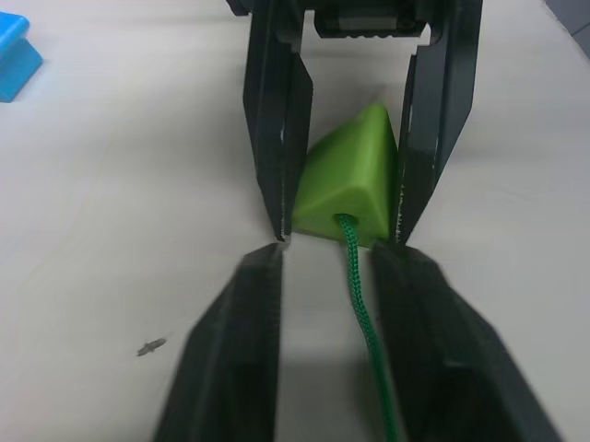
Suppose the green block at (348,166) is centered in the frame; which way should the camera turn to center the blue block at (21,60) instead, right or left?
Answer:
left
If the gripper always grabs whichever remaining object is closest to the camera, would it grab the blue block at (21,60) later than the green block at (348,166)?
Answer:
yes
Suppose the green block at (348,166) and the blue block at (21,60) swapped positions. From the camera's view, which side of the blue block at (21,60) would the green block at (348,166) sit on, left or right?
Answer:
left
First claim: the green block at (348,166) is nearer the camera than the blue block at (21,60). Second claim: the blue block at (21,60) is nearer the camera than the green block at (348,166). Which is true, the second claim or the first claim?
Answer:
the first claim
